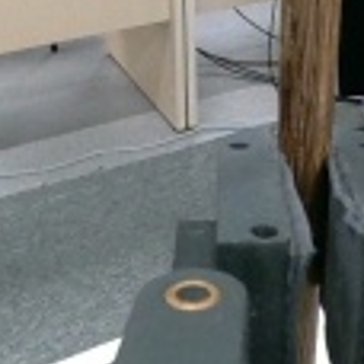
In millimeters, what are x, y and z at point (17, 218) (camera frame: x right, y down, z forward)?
(-366, 80, 1598)

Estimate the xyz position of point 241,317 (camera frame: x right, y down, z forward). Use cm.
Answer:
(0.6, 1.3, 6.7)

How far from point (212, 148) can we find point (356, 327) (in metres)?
1.730

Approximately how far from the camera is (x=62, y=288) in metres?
1.409

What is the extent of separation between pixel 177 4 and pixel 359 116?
2.018ft

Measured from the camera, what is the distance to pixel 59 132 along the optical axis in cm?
189.1

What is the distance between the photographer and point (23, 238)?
5.060 feet

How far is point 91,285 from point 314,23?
4.441ft

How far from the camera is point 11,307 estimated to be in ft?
4.506

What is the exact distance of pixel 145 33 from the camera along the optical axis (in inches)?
74.39

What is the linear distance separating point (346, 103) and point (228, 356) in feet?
6.548

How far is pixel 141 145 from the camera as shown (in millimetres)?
1828

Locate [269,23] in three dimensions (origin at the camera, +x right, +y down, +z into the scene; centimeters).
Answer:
(31.0, -55.7, 238.6)

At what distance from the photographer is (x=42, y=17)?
1.547 metres

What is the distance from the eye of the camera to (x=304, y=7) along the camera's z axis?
0.089 m

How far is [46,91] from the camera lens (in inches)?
81.89
